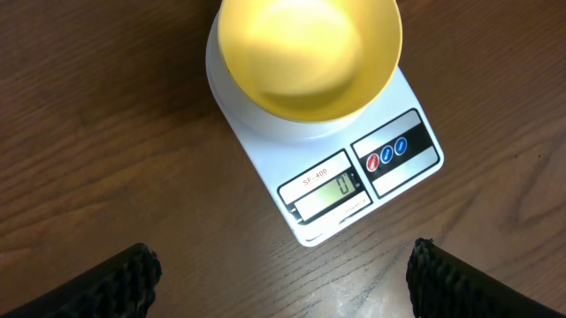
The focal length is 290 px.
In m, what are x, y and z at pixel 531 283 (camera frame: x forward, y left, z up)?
(0.277, -0.239, -0.120)

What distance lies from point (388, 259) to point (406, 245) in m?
0.021

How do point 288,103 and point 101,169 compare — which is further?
point 101,169

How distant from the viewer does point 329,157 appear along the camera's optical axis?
0.799 feet

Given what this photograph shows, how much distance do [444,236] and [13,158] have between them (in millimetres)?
392

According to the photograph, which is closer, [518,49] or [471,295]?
[471,295]

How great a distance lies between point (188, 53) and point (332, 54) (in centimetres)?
13.0

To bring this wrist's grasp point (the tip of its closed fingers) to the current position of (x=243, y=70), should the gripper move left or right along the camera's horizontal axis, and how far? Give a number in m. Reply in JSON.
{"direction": "left", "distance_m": 0.030}

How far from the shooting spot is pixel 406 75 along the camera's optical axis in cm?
27.3

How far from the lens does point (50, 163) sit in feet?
0.807

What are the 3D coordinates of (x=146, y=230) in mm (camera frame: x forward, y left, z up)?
(250, 122, -62)

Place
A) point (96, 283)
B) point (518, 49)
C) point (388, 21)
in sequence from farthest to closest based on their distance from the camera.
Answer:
point (518, 49)
point (388, 21)
point (96, 283)

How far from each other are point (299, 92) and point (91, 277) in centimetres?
18.1

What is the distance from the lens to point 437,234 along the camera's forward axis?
27.1 centimetres

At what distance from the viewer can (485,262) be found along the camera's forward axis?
274 millimetres

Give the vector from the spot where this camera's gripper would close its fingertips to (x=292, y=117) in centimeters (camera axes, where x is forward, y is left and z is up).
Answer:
(8.9, -0.5, 6.1)

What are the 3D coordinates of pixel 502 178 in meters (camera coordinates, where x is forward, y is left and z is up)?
(0.278, -0.212, -0.018)

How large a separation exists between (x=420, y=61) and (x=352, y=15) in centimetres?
9.9

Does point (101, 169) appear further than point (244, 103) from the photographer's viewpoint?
Yes

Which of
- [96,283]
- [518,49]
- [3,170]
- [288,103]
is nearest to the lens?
[96,283]

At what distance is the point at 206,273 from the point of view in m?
0.253

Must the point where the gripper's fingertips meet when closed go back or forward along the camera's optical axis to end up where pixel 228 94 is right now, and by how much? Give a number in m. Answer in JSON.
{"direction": "forward", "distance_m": 0.104}

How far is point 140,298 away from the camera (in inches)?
3.59

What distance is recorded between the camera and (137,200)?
25.1 centimetres

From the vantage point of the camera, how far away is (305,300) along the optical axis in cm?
25.9

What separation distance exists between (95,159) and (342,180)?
0.215 meters

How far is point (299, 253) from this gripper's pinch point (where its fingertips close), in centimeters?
17.3
